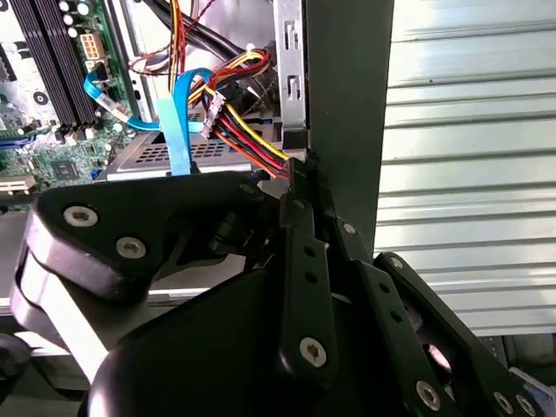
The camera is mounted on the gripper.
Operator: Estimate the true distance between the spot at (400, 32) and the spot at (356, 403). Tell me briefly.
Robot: My estimate is 31.2 cm.
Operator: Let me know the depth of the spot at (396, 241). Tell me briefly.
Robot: I'd estimate 42.1 cm.
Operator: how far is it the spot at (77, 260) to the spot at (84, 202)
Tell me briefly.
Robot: Roughly 1.5 cm.
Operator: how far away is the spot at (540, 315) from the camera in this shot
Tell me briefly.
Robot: Close to 48.8 cm.
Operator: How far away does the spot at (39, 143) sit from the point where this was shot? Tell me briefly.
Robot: It's roughly 33.4 cm from the lens.
